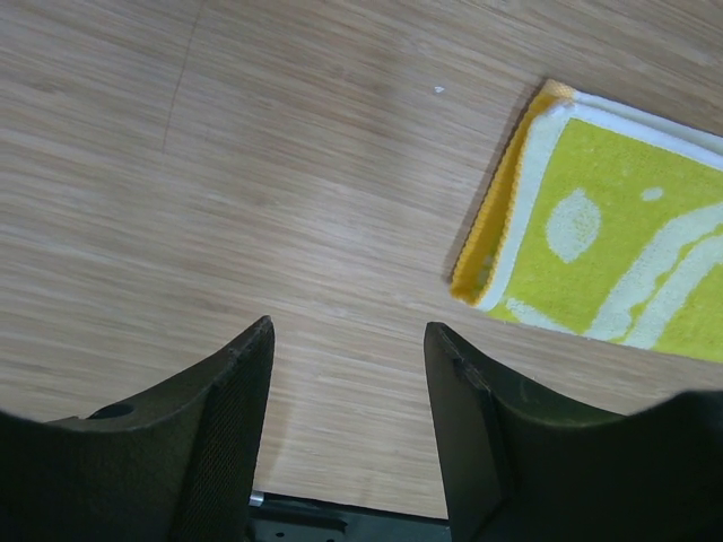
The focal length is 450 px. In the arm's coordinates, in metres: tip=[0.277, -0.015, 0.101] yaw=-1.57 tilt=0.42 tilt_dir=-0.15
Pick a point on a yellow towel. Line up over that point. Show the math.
Yellow towel: pixel (595, 237)
Going straight down, the gripper lands at: (342, 230)
Offset right in the image ≈ 0.136 m
Offset up in the image ≈ -0.005 m
Image right, in the arm's axes = (cos(yaw), sin(yaw)) = (cos(-1.57), sin(-1.57)) = (0.001, -1.000)
Image up, in the arm's axes = (-sin(yaw), cos(yaw)) = (1.000, 0.001)
Move = offset right × image right + offset up × image up = 0.136 × (0.001, -1.000) + (-0.005) × (1.000, 0.001) = (-0.005, -0.136) m
Goal = tip + move = (0.277, -0.015) + (-0.005, -0.136) = (0.272, -0.151) m
Length of the move = √((-0.005)² + (-0.136)²) = 0.136 m
Lined up to begin with (within 0.02 m)? 0.136 ≥ 0.02, so no
